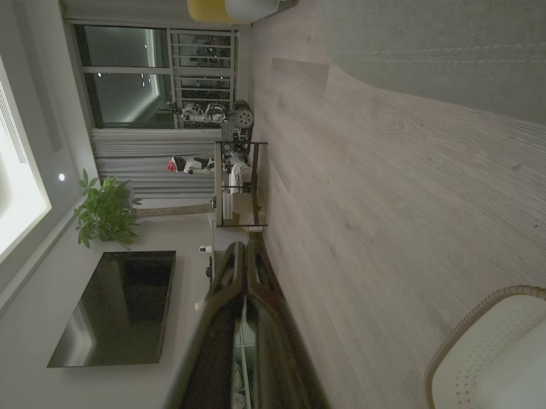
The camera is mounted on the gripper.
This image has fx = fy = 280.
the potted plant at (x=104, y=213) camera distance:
312 cm.
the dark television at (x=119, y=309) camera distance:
219 cm.
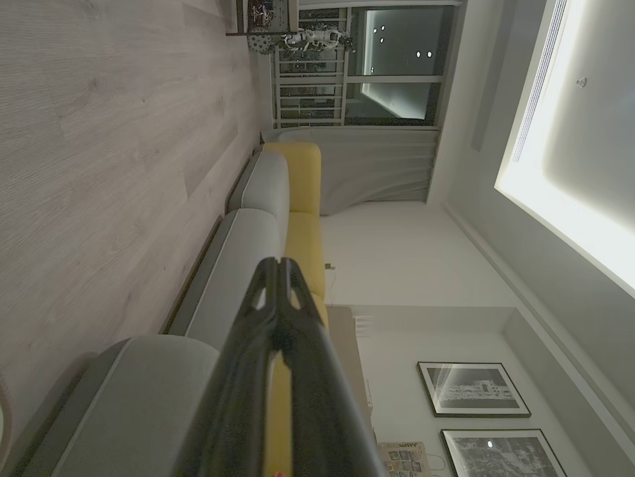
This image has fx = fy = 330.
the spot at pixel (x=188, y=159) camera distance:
137 cm.
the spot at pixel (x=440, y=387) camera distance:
240 cm.
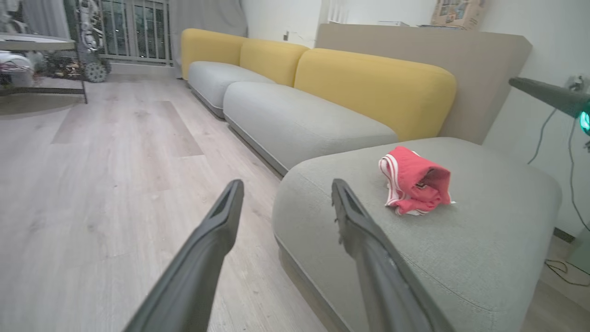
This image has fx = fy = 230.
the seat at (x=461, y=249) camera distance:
40 cm.
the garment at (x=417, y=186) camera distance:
46 cm.
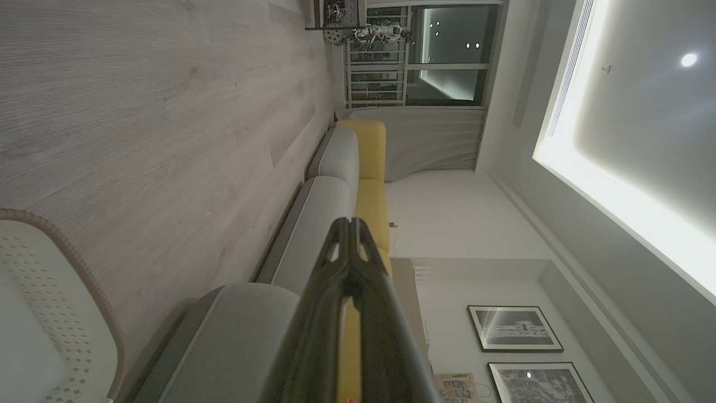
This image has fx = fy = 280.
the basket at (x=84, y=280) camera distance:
33 cm.
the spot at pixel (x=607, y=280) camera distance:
226 cm.
